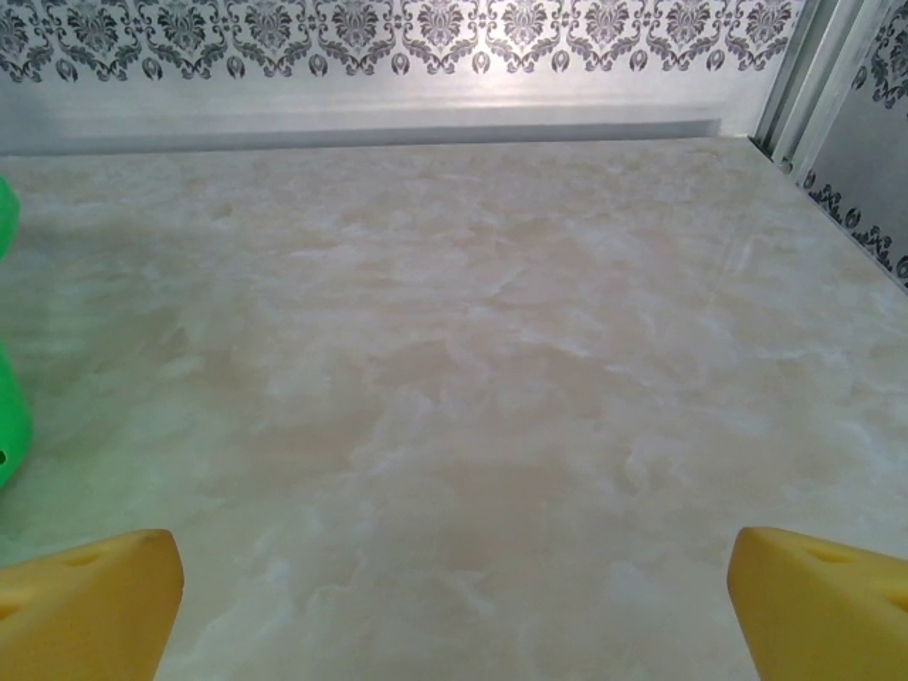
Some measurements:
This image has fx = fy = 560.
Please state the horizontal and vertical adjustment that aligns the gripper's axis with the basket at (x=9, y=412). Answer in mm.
left 157 mm, then down 33 mm
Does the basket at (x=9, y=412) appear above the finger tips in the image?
yes
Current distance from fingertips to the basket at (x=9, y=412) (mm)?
187 mm
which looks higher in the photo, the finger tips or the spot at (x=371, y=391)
the spot at (x=371, y=391)
